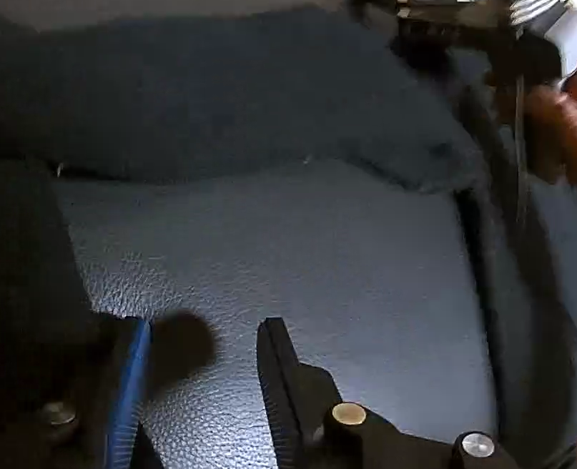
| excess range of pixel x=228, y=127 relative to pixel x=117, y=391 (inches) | 3.4 |
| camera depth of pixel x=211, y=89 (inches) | 6.7 |
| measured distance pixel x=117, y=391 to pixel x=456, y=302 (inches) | 8.1 |
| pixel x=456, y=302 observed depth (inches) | 9.5 |
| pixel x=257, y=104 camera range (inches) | 7.2 |
